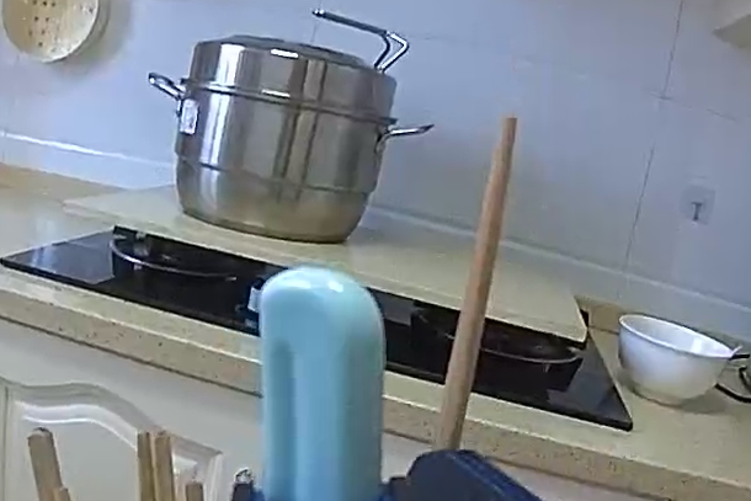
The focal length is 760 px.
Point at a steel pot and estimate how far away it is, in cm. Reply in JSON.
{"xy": [283, 127], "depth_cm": 92.0}
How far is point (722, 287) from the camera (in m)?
1.158
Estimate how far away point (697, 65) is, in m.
1.090
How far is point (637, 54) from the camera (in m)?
1.112
